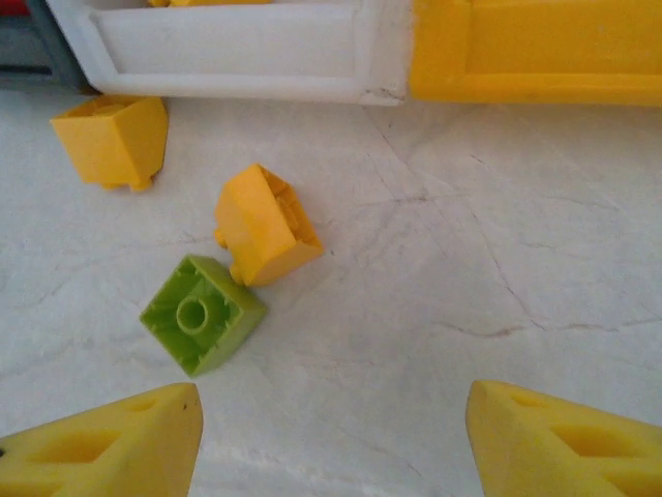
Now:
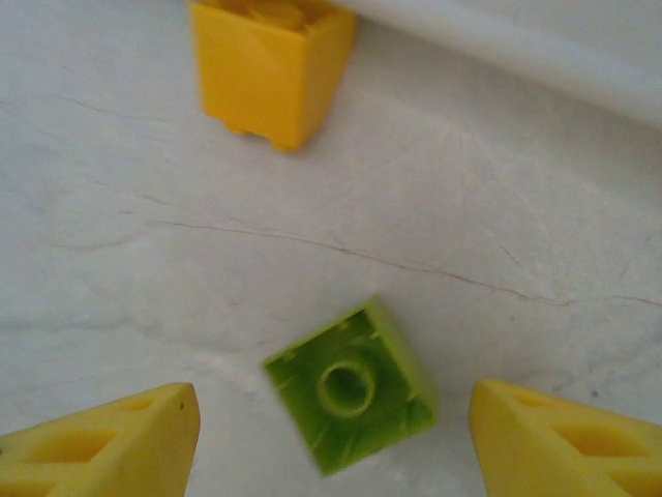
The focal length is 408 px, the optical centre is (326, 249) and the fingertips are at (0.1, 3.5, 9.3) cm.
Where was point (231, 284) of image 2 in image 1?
[132, 290]
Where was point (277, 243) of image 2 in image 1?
[154, 252]
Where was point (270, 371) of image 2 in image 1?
[145, 320]
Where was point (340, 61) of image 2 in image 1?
[161, 125]
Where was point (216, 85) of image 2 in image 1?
[82, 161]
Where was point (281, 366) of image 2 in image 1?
[153, 316]
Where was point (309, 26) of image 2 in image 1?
[120, 110]
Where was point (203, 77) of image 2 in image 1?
[73, 159]
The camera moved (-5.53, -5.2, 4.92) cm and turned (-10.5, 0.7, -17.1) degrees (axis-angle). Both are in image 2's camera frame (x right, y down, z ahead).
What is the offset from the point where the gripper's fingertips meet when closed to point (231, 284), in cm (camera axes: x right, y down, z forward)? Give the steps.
In image 1: (132, 290)
Lens distortion: small
Without the rotation = (132, 290) rotated by (10.5, -0.7, 17.1) degrees = (131, 155)
Parallax in y = 155 - 284 = -129 px
Pixels from centre = 155 - 249 = -94 px
Depth = (focal length * move down - pixels from centre * move ahead) / parallax = (408 * (-5.2) - (-94) * 4.92) / (-129) = (-2121.6 - (-462.48)) / (-129) = -1659.12 / (-129) = 12.9 cm
Right of the camera = (x - centre x) * depth / focal length = (231 - 326) * 12.9 / 408 = -3.0 cm
Down from the camera = (y - centre y) * depth / focal length = (284 - 249) * 12.9 / 408 = 1.1 cm
From the fingertips = (right, down, depth) - fingertips = (-3.0, 1.1, 12.9) - (0.1, 3.5, 9.3) = (-3.1, -2.4, 3.6) cm
Is that point where the fingertips would close? no
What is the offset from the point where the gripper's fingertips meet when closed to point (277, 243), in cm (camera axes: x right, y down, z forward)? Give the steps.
In image 1: (154, 252)
Lens distortion: small
Without the rotation = (154, 252) rotated by (10.5, -0.7, 17.1) degrees = (162, 124)
Parallax in y = 124 - 243 = -119 px
Pixels from centre = 124 - 249 = -125 px
Depth = (focal length * move down - pixels from centre * move ahead) / parallax = (408 * (-5.2) - (-125) * 4.92) / (-119) = (-2121.6 - (-615)) / (-119) = -1506.6 / (-119) = 12.7 cm
Right of the camera = (x - centre x) * depth / focal length = (277 - 326) * 12.7 / 408 = -1.5 cm
Down from the camera = (y - centre y) * depth / focal length = (243 - 249) * 12.7 / 408 = -0.2 cm
From the fingertips = (right, down, depth) - fingertips = (-1.5, -0.2, 12.7) - (0.1, 3.5, 9.3) = (-1.6, -3.7, 3.4) cm
Is that point where the fingertips would close? no
